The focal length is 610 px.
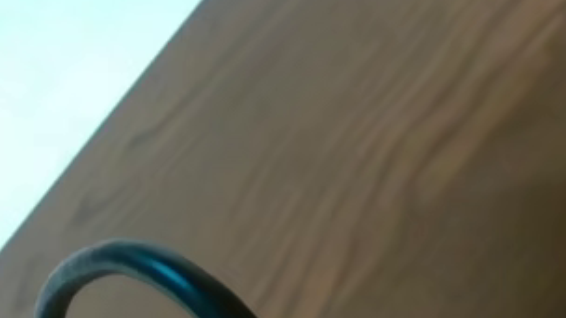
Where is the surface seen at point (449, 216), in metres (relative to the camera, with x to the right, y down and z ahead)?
(0.081, 0.028, 0.286)

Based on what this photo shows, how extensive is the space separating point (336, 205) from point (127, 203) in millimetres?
207

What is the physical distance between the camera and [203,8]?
0.558 m

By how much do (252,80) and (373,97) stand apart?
119 mm

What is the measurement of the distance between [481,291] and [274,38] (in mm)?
270

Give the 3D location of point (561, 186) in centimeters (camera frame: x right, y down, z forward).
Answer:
(12.2, 1.2, 25.7)

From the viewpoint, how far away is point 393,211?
0.309m

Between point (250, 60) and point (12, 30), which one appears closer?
point (250, 60)

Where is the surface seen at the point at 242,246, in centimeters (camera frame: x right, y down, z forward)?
(-2.4, 5.4, 37.0)

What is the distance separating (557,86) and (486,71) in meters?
0.042

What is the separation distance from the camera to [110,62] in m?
0.552

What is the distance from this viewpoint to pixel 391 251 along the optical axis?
0.297 metres

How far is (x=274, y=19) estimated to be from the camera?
474 mm

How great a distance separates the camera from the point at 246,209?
0.385 metres

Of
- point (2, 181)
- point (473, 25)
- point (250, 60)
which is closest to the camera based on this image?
point (473, 25)

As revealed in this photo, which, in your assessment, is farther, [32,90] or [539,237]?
[32,90]

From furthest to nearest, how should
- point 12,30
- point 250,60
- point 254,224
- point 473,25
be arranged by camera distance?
point 12,30 → point 250,60 → point 254,224 → point 473,25

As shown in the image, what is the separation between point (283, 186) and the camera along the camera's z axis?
0.374 m

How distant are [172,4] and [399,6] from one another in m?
0.241

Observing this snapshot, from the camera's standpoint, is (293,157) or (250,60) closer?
(293,157)

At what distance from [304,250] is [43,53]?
31.4 cm

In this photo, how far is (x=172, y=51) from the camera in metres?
0.558

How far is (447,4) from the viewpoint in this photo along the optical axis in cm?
36.1
